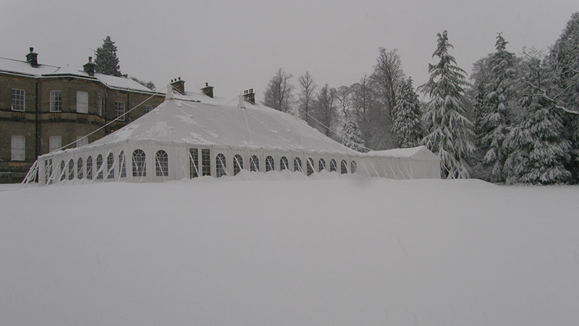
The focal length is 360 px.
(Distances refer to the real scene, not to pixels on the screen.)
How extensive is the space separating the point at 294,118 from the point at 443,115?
10.8m

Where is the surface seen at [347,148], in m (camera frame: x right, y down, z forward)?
(3.44, -0.84, 21.44)

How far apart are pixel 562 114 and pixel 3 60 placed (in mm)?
34880

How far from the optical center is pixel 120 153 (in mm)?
13703

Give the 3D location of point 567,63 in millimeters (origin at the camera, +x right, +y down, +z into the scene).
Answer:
(17934, -6430, 23188)

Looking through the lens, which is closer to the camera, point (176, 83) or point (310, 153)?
point (310, 153)

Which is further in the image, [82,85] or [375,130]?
[375,130]

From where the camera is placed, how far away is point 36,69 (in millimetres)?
21969

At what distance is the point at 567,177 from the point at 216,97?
25456 millimetres

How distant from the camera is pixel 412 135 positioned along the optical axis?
102ft

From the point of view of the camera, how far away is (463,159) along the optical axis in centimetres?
2680

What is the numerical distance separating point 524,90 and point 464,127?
13.9 feet

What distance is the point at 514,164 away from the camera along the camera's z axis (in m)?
24.4

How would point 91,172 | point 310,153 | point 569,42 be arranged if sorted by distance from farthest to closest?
point 569,42 → point 310,153 → point 91,172

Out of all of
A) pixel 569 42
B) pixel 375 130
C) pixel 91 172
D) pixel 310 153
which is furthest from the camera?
pixel 375 130

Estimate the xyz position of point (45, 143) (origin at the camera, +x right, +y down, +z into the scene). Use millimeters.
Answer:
(-14347, -1169, 21078)

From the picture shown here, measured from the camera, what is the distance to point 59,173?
17.2 meters

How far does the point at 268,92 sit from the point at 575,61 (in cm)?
2657

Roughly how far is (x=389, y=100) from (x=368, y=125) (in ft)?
13.4

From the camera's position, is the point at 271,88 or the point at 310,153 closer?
the point at 310,153

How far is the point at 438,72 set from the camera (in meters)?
26.9

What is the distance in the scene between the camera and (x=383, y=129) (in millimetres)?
35406

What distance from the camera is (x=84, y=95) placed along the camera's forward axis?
2170cm
